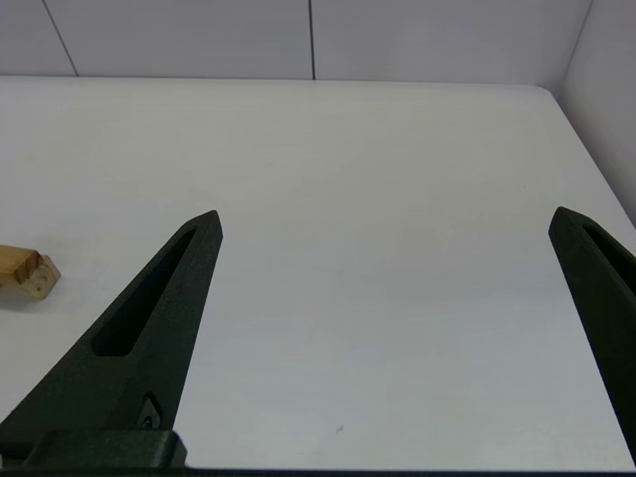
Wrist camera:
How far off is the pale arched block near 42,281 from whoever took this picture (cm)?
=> 40.0 cm
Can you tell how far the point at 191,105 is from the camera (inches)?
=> 27.0 in
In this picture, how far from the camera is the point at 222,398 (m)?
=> 0.325 m
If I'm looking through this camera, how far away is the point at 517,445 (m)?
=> 0.285 m
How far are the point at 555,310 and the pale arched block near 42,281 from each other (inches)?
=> 18.1 in
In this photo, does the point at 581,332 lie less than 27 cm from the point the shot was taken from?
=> No
